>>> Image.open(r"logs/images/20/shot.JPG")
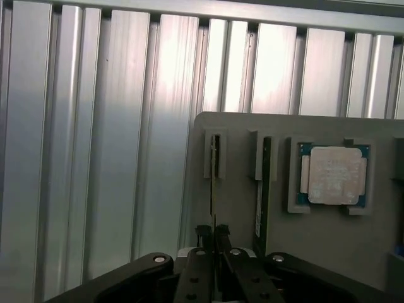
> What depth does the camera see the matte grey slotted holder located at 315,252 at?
Roughly 19.6 centimetres
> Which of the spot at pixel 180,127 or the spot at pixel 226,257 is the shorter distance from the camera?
The spot at pixel 226,257
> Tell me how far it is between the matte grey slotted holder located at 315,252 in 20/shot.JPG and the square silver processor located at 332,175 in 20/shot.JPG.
Roughly 6.4 centimetres
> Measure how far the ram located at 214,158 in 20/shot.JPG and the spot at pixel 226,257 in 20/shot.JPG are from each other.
Roughly 8.0 centimetres
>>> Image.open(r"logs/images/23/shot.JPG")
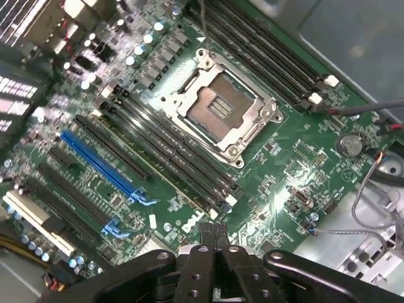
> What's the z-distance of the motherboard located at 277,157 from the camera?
Roughly 23.6 centimetres
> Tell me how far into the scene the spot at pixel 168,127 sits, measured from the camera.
Roughly 23.7 centimetres
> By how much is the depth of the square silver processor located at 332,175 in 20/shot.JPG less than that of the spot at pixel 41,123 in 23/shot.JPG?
6.7 centimetres
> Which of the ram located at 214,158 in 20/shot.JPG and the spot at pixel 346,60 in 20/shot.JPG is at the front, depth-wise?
The ram located at 214,158 in 20/shot.JPG
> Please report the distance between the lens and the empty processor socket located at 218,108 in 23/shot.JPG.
Roughly 23.5 centimetres
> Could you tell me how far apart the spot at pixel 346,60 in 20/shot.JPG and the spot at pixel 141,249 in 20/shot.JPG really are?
Roughly 22.9 centimetres
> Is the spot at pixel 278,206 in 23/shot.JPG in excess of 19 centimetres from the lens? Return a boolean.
True
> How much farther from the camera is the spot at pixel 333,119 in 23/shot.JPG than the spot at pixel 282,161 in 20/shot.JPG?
4.0 centimetres
